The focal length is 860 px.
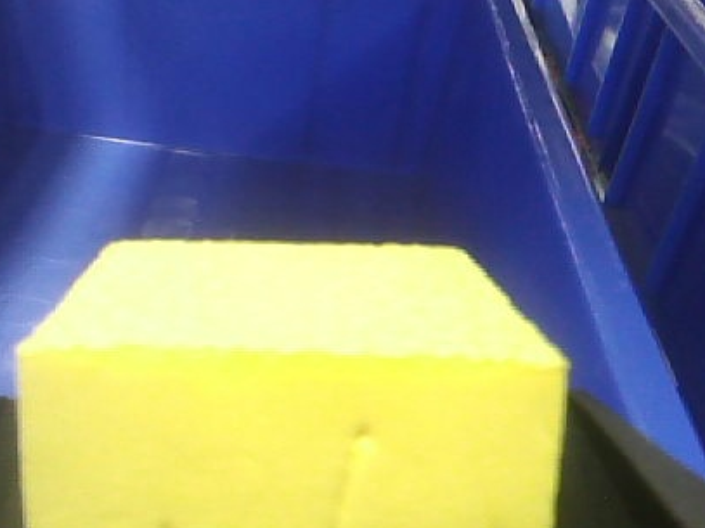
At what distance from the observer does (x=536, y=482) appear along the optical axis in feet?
0.27

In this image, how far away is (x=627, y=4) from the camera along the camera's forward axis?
2.182 feet

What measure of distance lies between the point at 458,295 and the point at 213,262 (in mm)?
28

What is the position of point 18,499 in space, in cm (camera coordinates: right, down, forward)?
(-3.3, 2.3, 8.3)

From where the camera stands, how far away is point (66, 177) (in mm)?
596

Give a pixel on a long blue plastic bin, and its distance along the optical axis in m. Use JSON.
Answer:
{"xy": [253, 179], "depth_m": 0.623}

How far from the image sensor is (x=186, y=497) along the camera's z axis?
77 mm

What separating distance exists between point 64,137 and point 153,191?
4.04 inches

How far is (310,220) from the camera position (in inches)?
23.15

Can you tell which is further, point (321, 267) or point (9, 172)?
point (9, 172)

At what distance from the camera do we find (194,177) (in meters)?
0.62

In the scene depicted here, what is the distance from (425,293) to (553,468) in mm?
21

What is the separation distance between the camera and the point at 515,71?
43.6 cm

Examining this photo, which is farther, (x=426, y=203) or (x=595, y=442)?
(x=426, y=203)

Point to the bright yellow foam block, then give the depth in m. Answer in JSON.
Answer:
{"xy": [286, 438], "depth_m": 0.077}

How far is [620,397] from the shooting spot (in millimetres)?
252

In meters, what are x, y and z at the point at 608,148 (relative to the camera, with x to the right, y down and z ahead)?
(0.189, -0.087, 0.650)

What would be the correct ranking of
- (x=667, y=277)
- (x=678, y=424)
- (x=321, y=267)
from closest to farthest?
(x=321, y=267) → (x=678, y=424) → (x=667, y=277)
